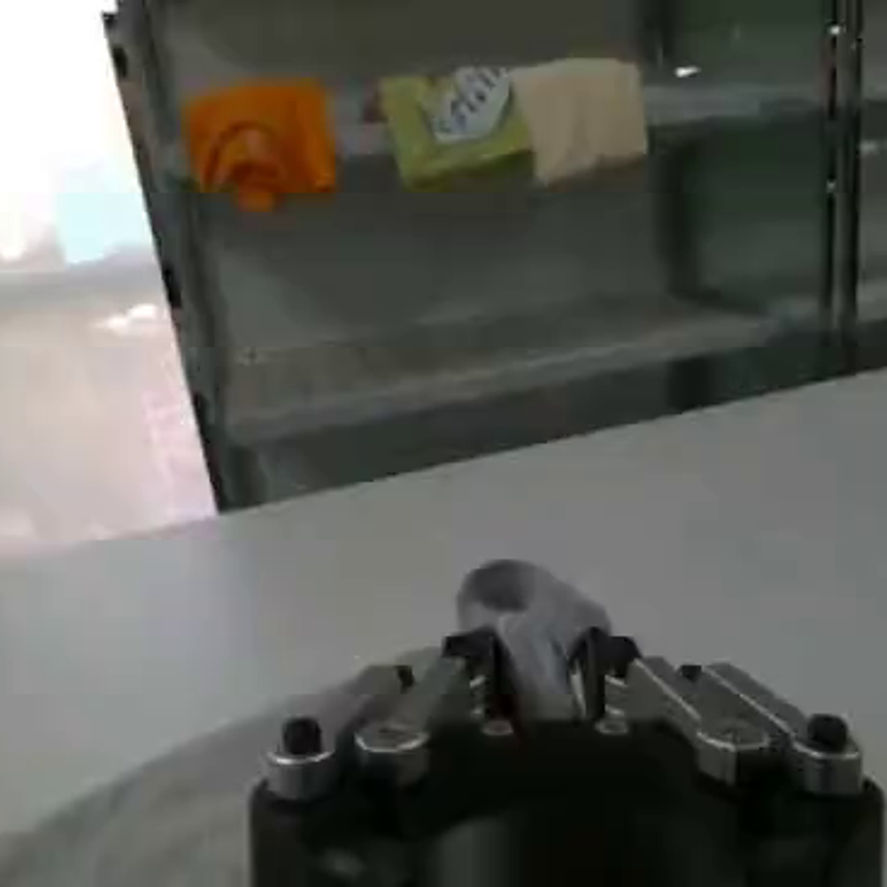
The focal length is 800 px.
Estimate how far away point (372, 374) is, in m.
1.262
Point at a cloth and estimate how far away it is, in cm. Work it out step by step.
Position in the image: (256, 128)
Endpoints: (192, 160), (332, 132)
Apparent size = sqrt((332 - 192)^2 + (160 - 132)^2) = 143 px
Actual size: about 18.1 cm
Depth = focal length * actual size / apparent size = 800 * 18.1 / 143 = 101.3 cm
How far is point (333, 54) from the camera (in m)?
1.384
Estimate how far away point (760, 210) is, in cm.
133.8
